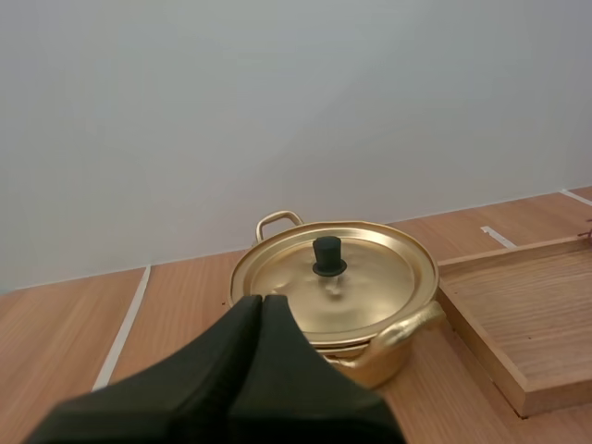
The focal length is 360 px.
[request] Where in the image do you see the lid, and how far from the camera (in centimetres)?
[reply] <370, 267>, 29.1 cm
[request] Locate the small black knob with one point.
[reply] <328, 256>
[request] How far does the point at <176, 236> lie from the point of view of this shot, in centimetres? Tell me briefly.
[reply] The point at <176, 236> sits about 48.2 cm away.
[request] Checking: how far is the point at <288, 164> from my camera right now, in centimetres? Tell me briefly.
[reply] 46.2 cm, roughly.
